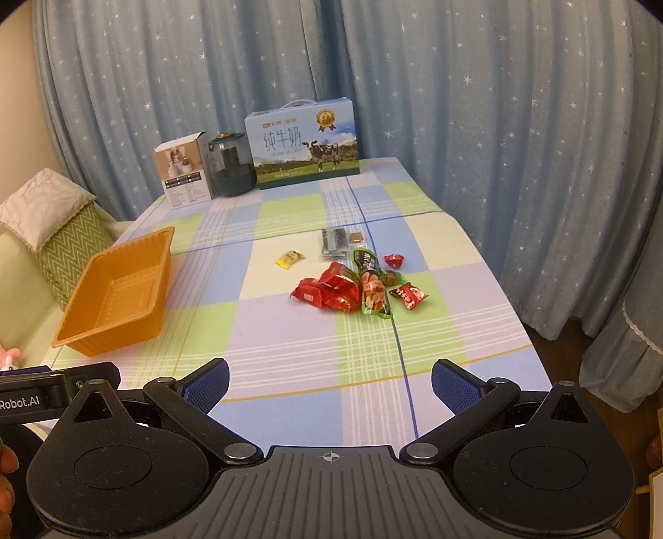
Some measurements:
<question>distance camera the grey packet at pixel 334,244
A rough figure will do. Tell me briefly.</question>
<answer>About 511 mm from the camera.</answer>
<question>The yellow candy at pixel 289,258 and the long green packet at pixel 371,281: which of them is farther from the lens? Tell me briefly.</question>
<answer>The yellow candy.</answer>
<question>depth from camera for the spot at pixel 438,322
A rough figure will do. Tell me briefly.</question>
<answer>It's about 379 mm away.</answer>
